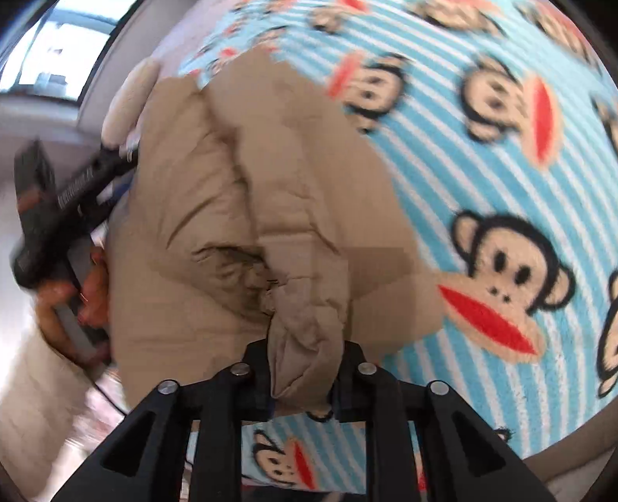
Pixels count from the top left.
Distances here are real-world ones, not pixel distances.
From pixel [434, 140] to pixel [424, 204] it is 4.4 cm.
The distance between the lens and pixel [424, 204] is 12.7 cm.
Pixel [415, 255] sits 12.3 cm from the camera.
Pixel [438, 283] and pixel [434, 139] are 8.9 cm apart.
